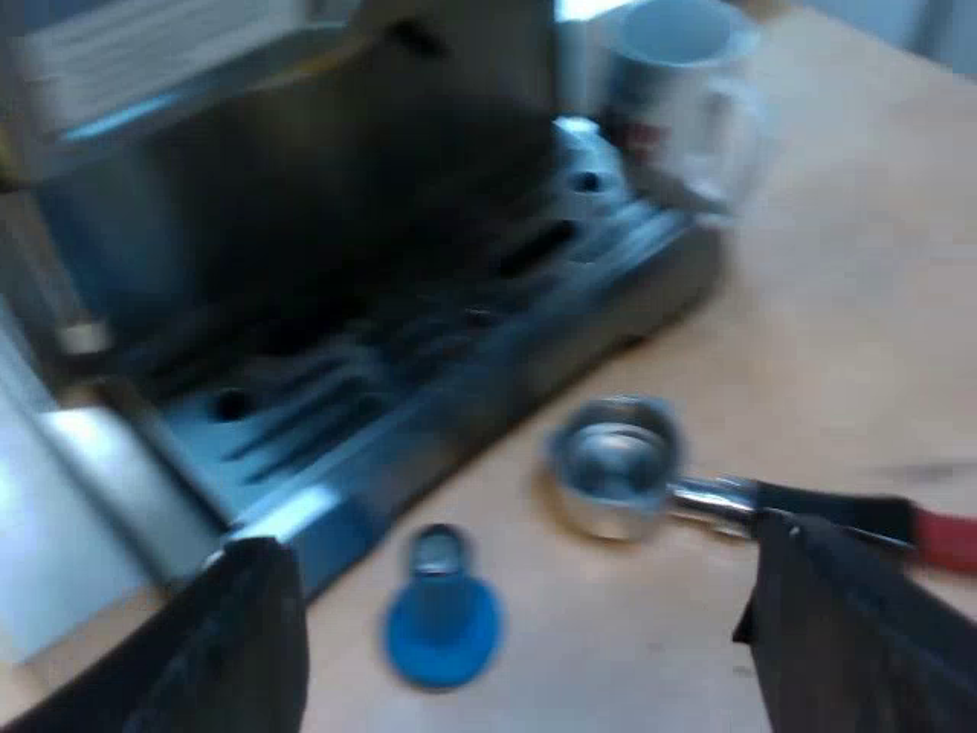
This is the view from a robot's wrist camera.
the white mug or the blue tamper farther away:
white mug
the metal holder depth value (cm):
42
width (the blue tamper) (cm):
5
